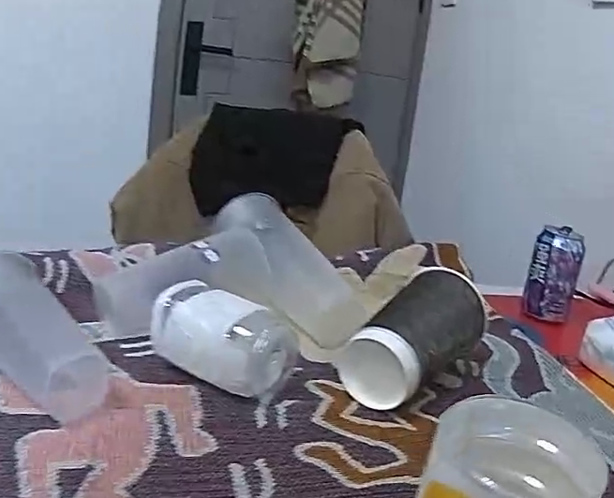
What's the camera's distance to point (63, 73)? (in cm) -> 165.0
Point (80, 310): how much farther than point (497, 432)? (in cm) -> 35.5
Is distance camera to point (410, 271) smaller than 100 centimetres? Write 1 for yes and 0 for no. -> 1
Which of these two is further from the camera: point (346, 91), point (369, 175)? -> point (346, 91)
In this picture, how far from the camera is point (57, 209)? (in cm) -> 176.8
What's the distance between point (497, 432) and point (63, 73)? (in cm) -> 179.8
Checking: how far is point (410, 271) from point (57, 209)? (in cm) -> 143.5
